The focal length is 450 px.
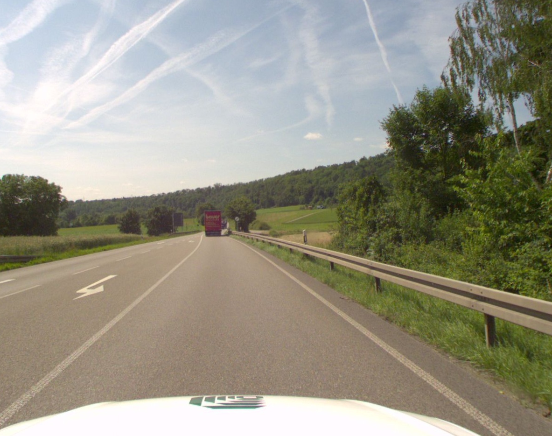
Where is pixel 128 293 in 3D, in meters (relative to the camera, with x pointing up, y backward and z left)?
(-1.73, -10.12, 3.49)

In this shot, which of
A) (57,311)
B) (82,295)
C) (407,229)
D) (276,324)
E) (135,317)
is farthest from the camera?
(407,229)

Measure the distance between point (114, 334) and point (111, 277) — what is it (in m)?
7.74

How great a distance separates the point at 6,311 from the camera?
8051 millimetres

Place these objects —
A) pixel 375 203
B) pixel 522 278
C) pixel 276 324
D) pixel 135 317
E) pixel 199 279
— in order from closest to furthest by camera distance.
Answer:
1. pixel 276 324
2. pixel 135 317
3. pixel 522 278
4. pixel 199 279
5. pixel 375 203

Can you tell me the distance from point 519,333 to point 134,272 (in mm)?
11698

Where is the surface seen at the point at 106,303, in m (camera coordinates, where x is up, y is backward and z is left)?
(-1.72, -8.77, 3.47)

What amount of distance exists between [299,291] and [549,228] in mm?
6434

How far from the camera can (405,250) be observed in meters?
19.1

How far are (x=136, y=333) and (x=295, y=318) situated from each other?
2552 millimetres

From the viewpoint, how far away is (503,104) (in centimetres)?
1596

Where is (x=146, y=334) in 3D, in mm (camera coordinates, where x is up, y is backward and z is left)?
(-1672, -6362, 1916)

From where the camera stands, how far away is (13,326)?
6805 mm

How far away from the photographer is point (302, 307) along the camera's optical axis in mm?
8346

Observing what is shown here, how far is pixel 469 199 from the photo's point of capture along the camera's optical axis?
41.2ft

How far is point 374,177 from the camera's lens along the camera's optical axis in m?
24.4

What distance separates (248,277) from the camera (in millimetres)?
13217

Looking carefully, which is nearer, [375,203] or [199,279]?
[199,279]

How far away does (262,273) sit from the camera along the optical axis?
1435 cm

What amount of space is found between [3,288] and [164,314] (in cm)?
683

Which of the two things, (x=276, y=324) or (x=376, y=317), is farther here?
(x=376, y=317)

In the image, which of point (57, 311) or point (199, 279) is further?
point (199, 279)

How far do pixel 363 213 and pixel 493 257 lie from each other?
1050 cm
